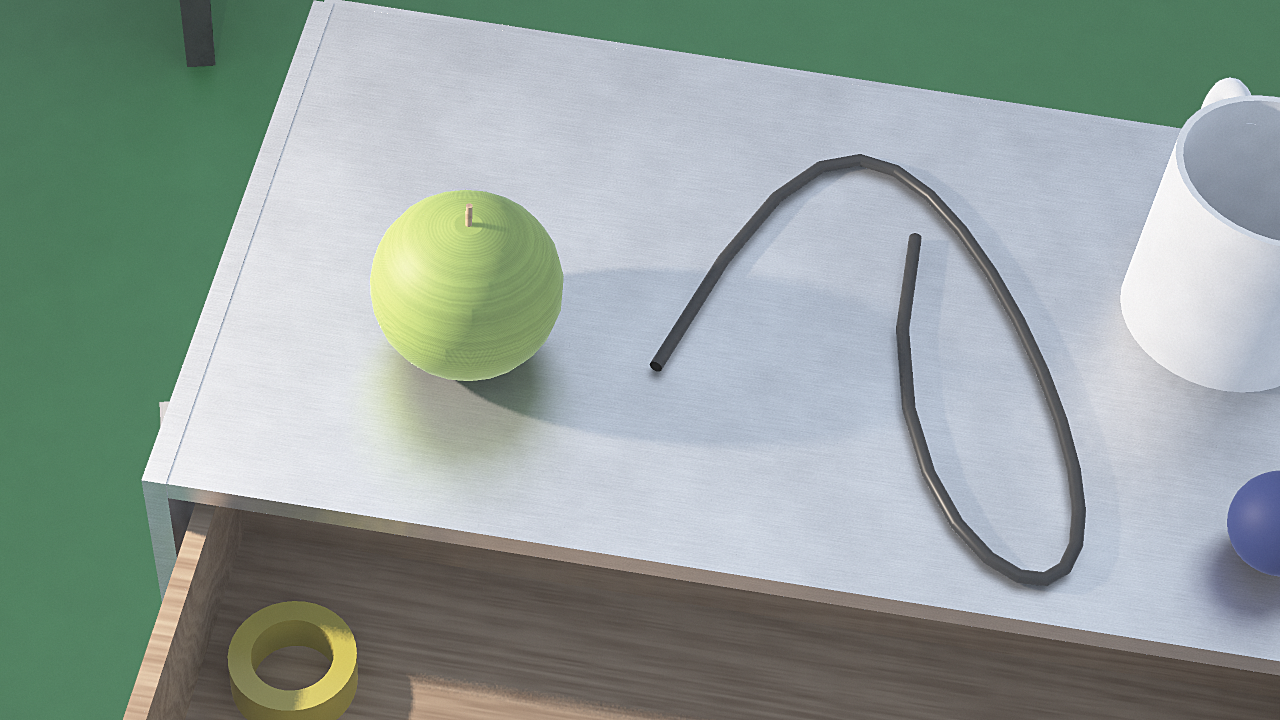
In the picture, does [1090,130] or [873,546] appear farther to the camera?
[1090,130]

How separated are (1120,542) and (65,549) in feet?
5.21

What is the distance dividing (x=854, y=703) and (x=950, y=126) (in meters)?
0.27

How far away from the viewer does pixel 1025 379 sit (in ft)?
2.87

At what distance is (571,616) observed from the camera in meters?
0.88

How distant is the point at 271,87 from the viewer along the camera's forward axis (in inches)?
104.64

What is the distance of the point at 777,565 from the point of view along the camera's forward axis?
2.643 ft

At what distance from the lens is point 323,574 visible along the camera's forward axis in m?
0.88

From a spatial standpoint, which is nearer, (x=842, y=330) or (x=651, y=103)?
(x=842, y=330)

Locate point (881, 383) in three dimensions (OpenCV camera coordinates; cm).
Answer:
(9.7, 0.9, 86.6)

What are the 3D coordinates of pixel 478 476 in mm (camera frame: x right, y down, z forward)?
(-62, 44, 821)

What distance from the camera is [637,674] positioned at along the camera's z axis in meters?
0.87

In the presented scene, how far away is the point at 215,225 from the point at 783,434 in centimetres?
175.8

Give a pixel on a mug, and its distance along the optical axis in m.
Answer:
(1208, 262), 0.834 m

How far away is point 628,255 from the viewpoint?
0.90 metres

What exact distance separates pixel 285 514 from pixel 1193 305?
0.36 m

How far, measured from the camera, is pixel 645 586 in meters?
0.88
